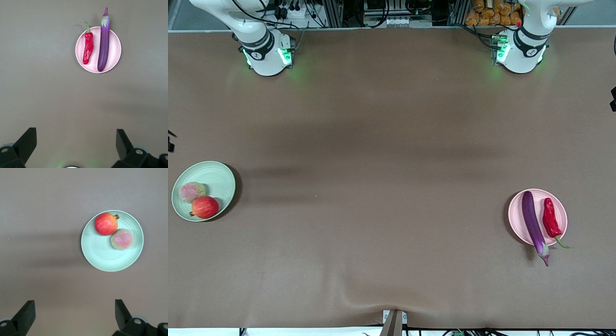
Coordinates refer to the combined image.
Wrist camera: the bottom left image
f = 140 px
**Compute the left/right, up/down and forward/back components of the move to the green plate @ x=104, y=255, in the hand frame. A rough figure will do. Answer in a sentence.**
It needs 4 inches to the right, 0 inches up and 14 inches forward.

